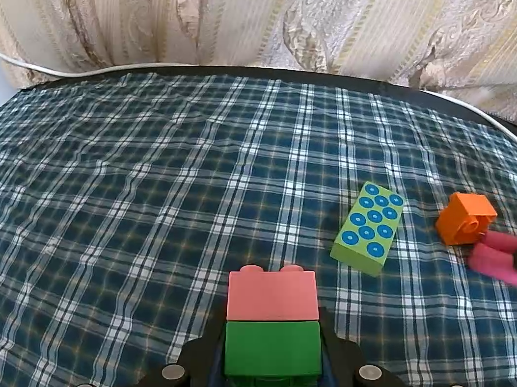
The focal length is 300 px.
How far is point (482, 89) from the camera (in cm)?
28.9
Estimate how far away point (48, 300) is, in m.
0.14
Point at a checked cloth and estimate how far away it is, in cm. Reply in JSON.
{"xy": [78, 241], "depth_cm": 16.8}
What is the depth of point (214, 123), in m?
0.25
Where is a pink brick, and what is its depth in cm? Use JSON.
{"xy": [286, 294], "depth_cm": 10.3}
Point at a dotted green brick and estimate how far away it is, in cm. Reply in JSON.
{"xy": [365, 238], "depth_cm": 16.1}
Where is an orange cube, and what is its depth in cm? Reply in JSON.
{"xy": [469, 214], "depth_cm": 15.5}
